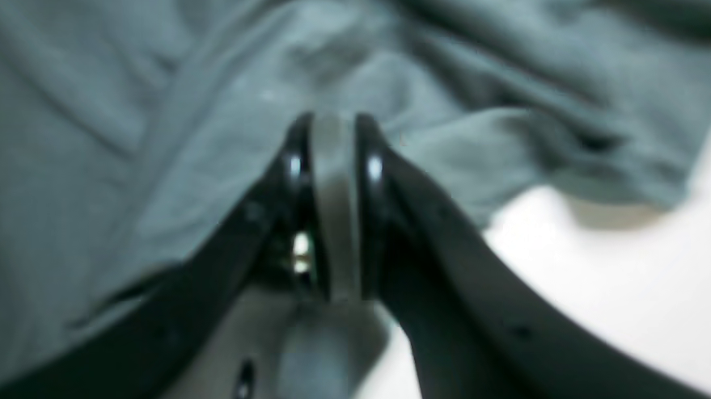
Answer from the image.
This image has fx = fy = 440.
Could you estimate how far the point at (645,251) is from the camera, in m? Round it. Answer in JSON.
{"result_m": 0.19}

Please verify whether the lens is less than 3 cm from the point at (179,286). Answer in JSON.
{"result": false}

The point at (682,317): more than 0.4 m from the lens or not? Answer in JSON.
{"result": false}

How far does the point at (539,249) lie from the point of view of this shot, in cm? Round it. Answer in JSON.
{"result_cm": 19}

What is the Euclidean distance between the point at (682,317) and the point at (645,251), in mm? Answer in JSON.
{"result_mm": 34}

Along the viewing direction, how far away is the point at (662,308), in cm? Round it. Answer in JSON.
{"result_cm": 20}

